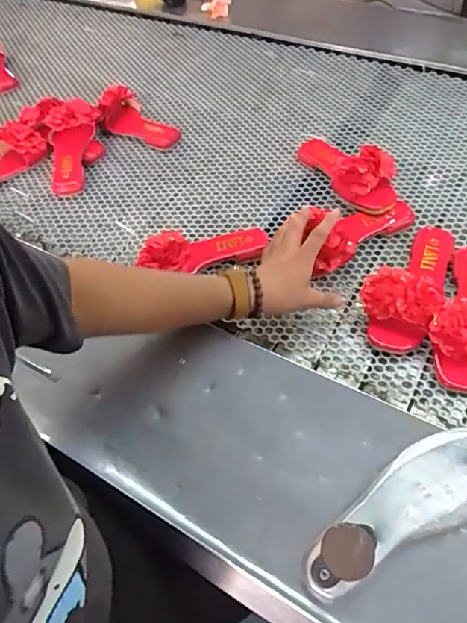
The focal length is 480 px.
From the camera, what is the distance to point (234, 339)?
0.641m

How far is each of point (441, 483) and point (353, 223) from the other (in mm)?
435

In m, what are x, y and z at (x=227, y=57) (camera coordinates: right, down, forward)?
(-0.014, -0.648, 1.222)

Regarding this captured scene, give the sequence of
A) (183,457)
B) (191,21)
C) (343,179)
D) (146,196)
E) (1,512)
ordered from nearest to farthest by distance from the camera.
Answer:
1. (1,512)
2. (183,457)
3. (343,179)
4. (146,196)
5. (191,21)

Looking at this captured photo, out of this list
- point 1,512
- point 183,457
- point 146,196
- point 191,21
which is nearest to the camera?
point 1,512

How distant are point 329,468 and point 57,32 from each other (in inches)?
59.08

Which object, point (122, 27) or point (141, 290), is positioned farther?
point (122, 27)

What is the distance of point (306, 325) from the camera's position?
0.707m

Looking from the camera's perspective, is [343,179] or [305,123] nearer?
[343,179]

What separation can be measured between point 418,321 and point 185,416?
33.8cm

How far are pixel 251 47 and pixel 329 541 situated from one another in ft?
3.928

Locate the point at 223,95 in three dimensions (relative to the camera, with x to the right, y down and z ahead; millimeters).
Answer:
(-24, -508, 1128)

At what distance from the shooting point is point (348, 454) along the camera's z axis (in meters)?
0.552

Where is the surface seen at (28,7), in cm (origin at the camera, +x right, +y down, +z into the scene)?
(-64.1, -95.2, 149.7)

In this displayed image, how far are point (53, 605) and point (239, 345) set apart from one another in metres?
0.347

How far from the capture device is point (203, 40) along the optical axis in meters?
1.278

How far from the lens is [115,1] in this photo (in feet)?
4.836

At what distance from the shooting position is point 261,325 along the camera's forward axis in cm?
71.0

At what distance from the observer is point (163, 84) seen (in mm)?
1196

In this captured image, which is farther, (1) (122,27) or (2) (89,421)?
(1) (122,27)

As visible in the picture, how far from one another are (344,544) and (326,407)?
18.2 centimetres

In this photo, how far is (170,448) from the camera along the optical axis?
0.593 meters

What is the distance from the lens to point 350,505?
522 mm
